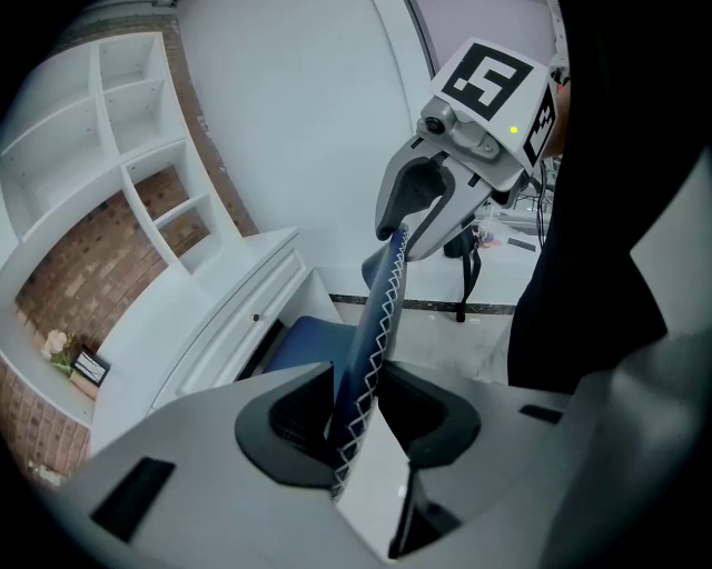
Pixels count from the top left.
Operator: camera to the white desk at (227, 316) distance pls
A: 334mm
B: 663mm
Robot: A
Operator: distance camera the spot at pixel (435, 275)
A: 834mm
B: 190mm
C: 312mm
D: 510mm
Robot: A
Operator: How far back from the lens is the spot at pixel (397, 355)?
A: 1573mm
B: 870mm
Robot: B
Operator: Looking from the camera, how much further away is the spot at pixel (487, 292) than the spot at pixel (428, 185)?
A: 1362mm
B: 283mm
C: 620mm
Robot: C
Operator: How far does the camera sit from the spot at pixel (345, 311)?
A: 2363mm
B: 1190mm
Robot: B
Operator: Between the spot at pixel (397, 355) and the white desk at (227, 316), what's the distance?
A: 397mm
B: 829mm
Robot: B
